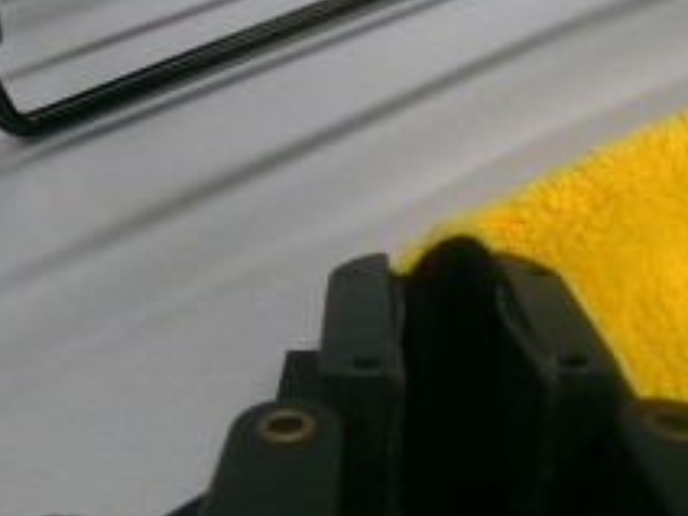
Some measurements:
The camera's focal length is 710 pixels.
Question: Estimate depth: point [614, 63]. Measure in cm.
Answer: 15.1 cm.

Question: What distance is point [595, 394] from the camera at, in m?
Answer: 0.070 m.

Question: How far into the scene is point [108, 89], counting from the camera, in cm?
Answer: 13.1 cm.

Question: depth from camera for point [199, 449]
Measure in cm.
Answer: 10.6 cm.

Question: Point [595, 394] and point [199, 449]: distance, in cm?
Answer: 6.1 cm.

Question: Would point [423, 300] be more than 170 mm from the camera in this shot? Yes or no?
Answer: No.

